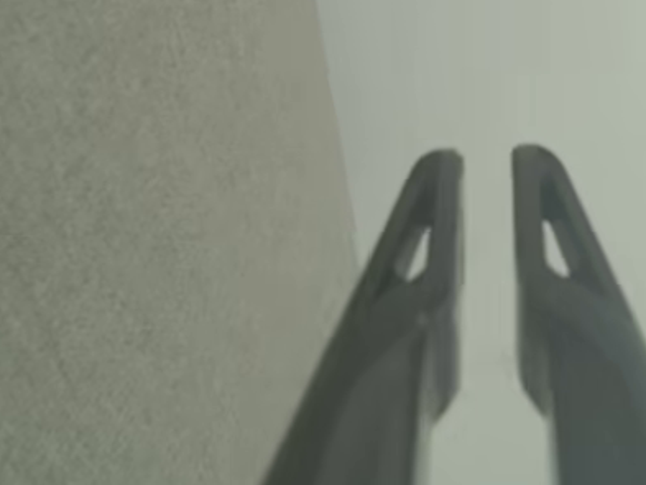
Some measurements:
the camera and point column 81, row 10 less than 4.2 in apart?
No
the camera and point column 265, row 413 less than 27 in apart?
Yes
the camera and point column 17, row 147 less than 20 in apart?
Yes
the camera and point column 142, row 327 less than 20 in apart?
Yes
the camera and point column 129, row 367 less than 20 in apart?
Yes
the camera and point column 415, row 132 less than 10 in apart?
No
